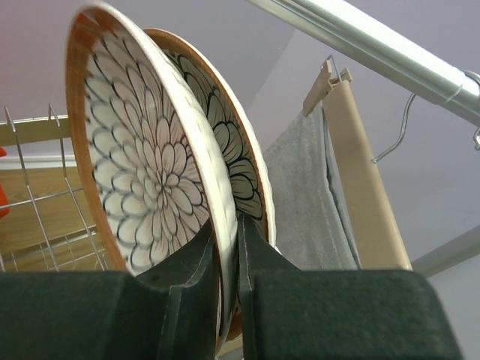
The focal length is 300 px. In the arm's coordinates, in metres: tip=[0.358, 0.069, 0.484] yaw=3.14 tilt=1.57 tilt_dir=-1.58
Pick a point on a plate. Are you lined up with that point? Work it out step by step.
Plate: pixel (152, 169)
Where the gripper would land if it went straight down: (229, 220)
Error right in the image ≈ -0.041 m
Error up in the image ≈ 0.064 m
Image right, in the arm's axes = (cos(yaw), sin(yaw)) = (cos(3.14), sin(3.14)) = (-1.000, 0.002)
Image up, in the arm's axes = (-sin(yaw), cos(yaw)) = (-0.002, -1.000)
Move = error right · image right + error up · image up = -0.041 · (-1.000, 0.002) + 0.064 · (-0.002, -1.000) = (0.041, -0.064) m
New position = tip + move = (0.358, 0.069) + (0.041, -0.064) = (0.399, 0.005) m
Distance to move = √(0.041² + (-0.064)²) = 0.076 m
Lined up (within 0.02 m)? 0.076 ≥ 0.02, so no
